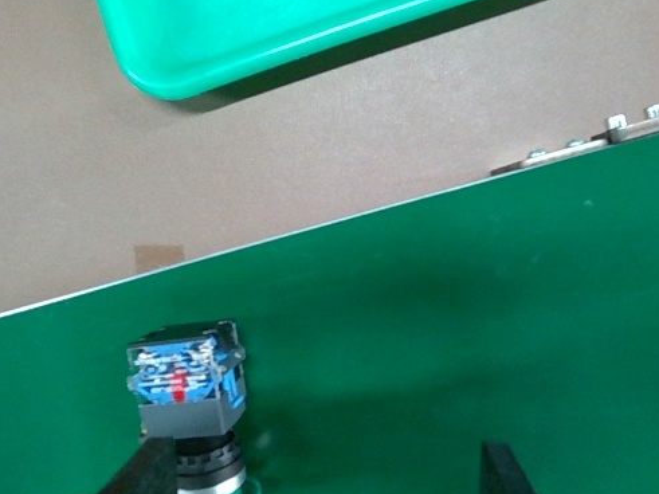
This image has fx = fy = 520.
Along the camera's viewing axis, the spot at [254, 325] is 21.6 centimetres out.
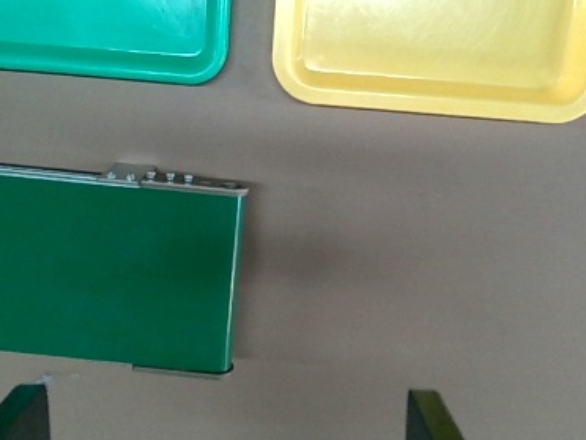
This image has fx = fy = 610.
Along the camera's viewing axis, the spot at [197, 360] is 50.2 centimetres out.
